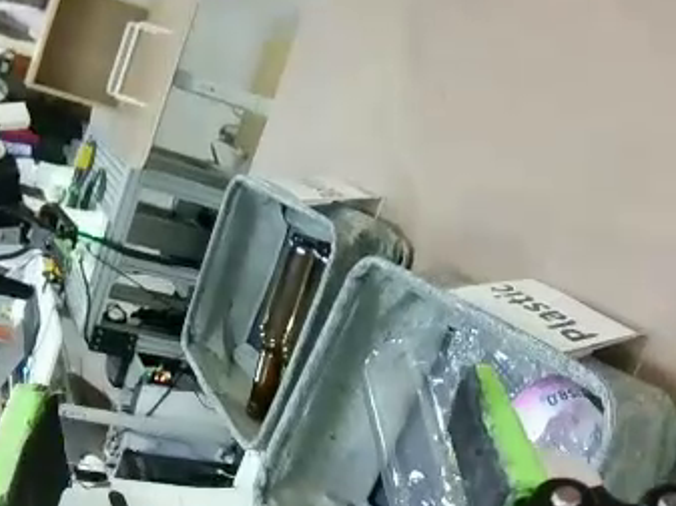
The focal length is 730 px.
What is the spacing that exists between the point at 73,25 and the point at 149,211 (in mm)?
710

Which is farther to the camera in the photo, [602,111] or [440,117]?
[440,117]

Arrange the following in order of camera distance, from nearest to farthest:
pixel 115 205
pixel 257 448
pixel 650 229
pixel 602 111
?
pixel 650 229, pixel 602 111, pixel 257 448, pixel 115 205

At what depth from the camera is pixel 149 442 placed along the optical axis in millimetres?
2597

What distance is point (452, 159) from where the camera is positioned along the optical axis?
0.62 meters

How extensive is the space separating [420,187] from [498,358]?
0.20m

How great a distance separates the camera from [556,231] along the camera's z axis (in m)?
0.50

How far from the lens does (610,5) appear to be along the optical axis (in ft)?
1.59

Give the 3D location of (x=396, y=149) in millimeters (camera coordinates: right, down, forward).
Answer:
(57, -98, 695)

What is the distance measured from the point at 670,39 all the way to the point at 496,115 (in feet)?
0.56

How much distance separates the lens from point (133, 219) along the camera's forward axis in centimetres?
238.1

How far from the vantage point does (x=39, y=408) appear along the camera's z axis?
128 millimetres

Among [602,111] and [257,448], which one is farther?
[257,448]

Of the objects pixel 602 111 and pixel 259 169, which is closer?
pixel 602 111

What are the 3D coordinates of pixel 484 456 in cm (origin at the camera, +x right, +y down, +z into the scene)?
(2.7, 3.6, 12.6)

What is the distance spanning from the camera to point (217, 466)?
2.71m

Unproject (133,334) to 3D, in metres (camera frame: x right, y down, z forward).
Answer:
(-0.694, 0.285, 2.418)

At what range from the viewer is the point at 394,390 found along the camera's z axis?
0.58 meters

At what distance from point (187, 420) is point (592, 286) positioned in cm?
236.8

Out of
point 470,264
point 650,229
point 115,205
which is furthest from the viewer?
point 115,205

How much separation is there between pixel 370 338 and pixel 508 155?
0.592 feet

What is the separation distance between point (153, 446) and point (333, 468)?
86.45 inches

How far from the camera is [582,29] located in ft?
1.66
